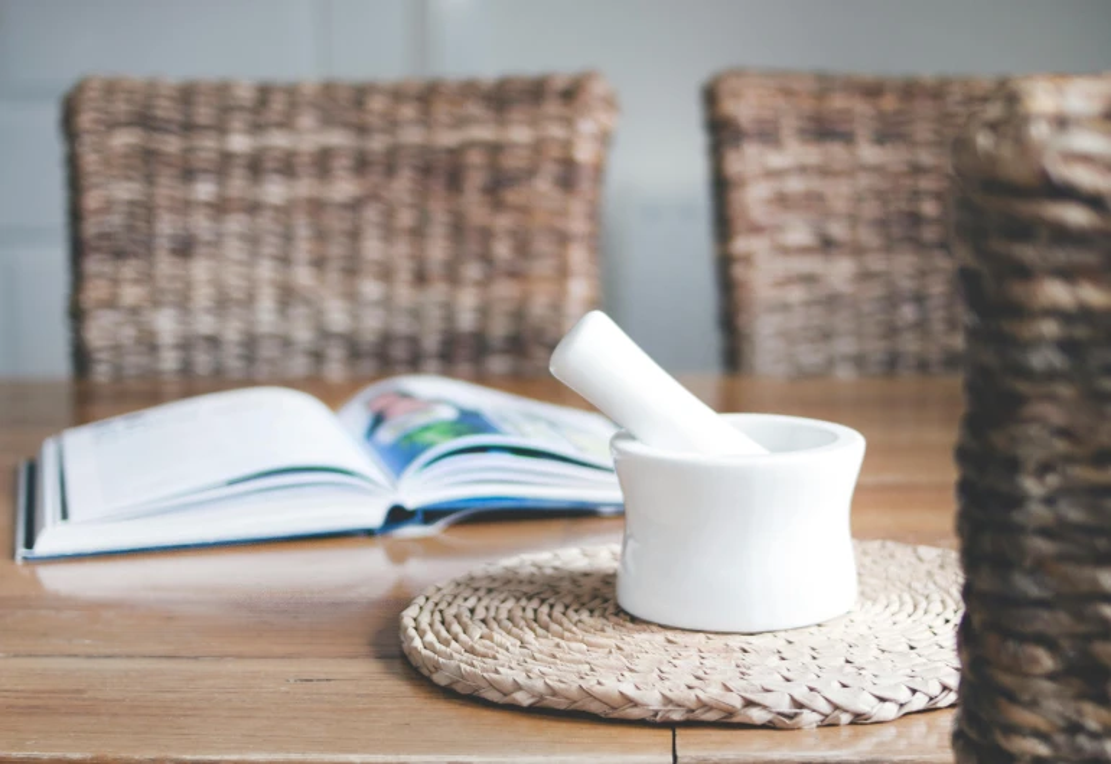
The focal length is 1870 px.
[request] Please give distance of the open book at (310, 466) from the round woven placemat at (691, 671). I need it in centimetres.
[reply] Roughly 40.9cm.
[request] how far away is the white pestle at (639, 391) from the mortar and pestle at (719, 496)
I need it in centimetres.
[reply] It comes to 8.6cm.
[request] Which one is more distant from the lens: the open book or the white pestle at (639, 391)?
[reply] The farther one is the open book.
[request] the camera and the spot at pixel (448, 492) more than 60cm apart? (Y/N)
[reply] Y
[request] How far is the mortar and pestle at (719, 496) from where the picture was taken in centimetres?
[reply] It's about 96.7cm away.
